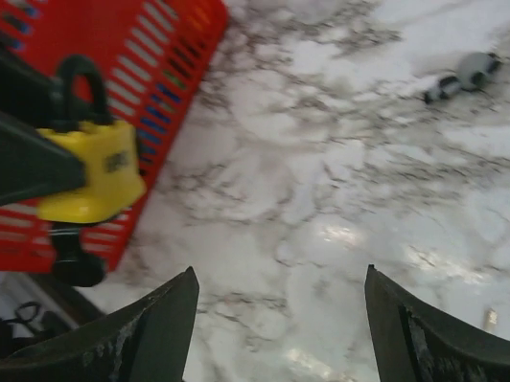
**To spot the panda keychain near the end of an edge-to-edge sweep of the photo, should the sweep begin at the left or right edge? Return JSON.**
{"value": "left"}

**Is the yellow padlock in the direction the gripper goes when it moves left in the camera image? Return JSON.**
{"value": "yes"}

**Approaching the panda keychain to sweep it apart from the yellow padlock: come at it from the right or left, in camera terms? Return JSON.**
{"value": "left"}

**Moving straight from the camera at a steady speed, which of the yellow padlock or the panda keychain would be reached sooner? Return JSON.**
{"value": "the yellow padlock"}

